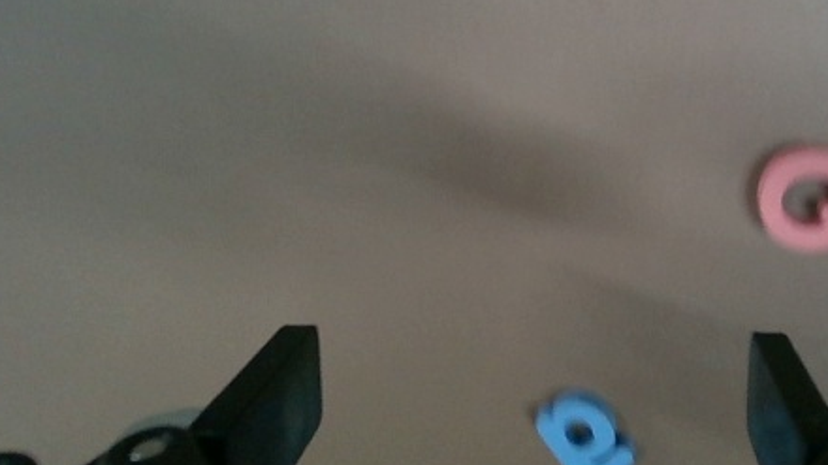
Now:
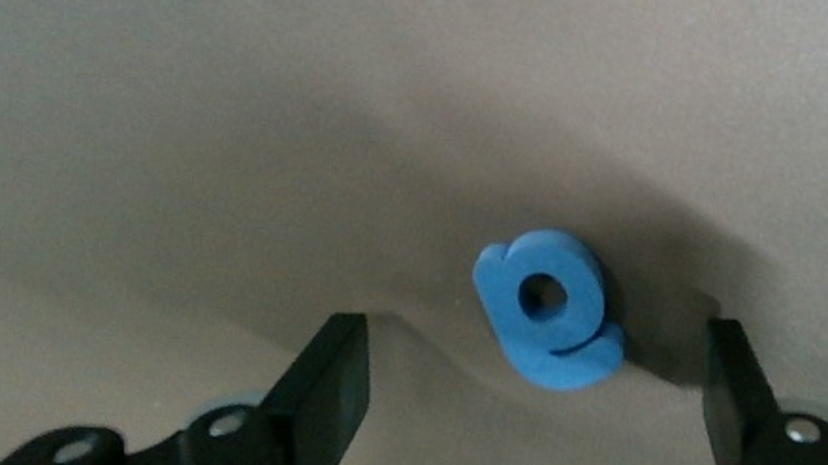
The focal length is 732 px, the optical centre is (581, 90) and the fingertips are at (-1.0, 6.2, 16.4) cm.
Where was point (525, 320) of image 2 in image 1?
[572, 448]
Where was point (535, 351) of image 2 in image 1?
[581, 463]
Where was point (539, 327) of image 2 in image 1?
[580, 450]
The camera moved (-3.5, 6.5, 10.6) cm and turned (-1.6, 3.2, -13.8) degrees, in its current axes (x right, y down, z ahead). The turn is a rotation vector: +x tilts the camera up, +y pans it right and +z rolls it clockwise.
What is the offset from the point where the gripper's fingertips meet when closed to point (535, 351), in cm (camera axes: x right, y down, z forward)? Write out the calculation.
Match in image 1: (581, 463)
Lens distortion: small
Corrected for the turn = (581, 463) rotated by (1.6, -3.2, 13.8) degrees = (455, 424)
Parallax in x = 455 − 535 = -80 px
Pixels from centre = 455 − 581 = -126 px
Depth = (focal length × move right − pixels from centre × move ahead) / parallax = (732 × (-3.5) − (-126) × 10.6) / (-80) = (-2562 − (-1335.6)) / (-80) = -1226.4 / (-80) = 15.3 cm
Right of the camera = (x − centre x) × depth / focal length = (535 − 581) × 15.3 / 732 = -1.0 cm
Down from the camera = (y − centre y) × depth / focal length = (351 − 90) × 15.3 / 732 = 5.5 cm
Offset = (right, down, depth) − fingertips = (-1.0, 5.5, 15.3) − (-1.0, 6.2, 16.4) = (0.0, -0.7, -1.1) cm
Between the fingers? yes
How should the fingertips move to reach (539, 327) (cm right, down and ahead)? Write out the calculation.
Match in image 1: (580, 450)
Lens distortion: too large to triangulate
Estimated depth ≈ 14.7 cm
Right of the camera = (x − centre x) × depth / focal length = (539 − 581) × 14.7 / 732 = -0.8 cm
Down from the camera = (y − centre y) × depth / focal length = (327 − 90) × 14.7 / 732 = 4.8 cm
Offset = (right, down, depth) − fingertips = (-0.8, 4.8, 14.7) − (-1.0, 6.2, 16.4) = (0.2, -1.4, -1.7) cm
Between the fingers? maybe
